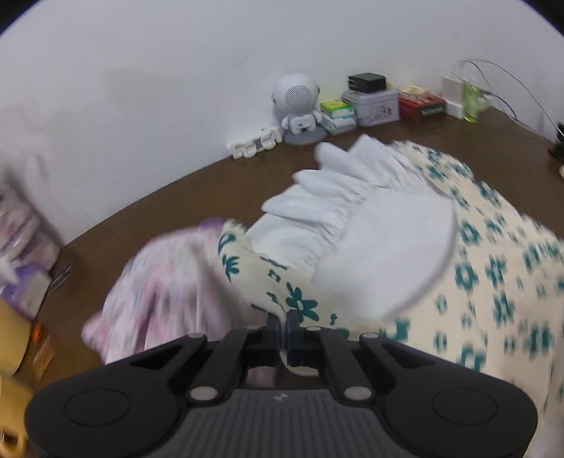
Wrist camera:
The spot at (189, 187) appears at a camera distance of 17.0in.
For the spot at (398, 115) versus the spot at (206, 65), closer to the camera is the spot at (206, 65).
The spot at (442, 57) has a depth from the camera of 16.6in.
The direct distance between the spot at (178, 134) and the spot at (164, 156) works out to 2.2in.
